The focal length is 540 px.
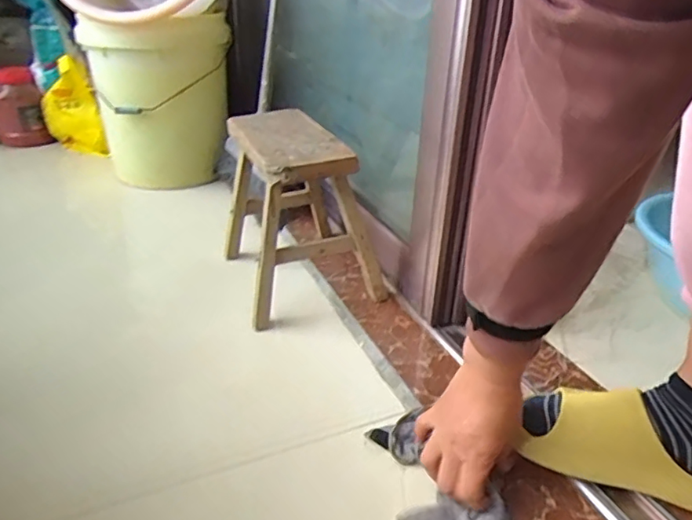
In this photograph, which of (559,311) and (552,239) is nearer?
(552,239)

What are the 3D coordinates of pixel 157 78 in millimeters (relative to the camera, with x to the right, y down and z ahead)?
(-365, -350, 1046)

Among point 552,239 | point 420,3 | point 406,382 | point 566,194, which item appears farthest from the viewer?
point 420,3

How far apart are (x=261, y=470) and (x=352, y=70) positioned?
775 millimetres

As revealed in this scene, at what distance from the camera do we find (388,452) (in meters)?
0.58

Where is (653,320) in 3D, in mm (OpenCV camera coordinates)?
(437, 85, 770)

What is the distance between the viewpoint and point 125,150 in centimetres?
114.3

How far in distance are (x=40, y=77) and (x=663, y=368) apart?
1.48 m

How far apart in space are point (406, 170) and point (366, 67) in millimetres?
266

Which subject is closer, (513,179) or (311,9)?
(513,179)

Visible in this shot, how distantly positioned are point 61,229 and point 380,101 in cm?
76.6

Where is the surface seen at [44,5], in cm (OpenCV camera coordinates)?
(-73.8, -62.3, 132.3)

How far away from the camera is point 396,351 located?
0.71 metres

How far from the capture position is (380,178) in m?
0.96

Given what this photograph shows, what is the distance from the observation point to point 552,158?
28.9 centimetres

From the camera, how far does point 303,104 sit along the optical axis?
0.98 m

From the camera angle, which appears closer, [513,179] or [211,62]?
[513,179]

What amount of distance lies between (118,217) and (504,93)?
1074 millimetres

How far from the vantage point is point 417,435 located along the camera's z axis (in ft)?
1.90

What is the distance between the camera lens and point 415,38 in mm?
1193

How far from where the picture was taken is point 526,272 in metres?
0.35

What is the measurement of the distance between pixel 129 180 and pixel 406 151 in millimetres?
655

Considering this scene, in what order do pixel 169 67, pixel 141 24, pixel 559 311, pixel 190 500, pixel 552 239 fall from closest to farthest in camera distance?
pixel 552 239
pixel 559 311
pixel 190 500
pixel 141 24
pixel 169 67
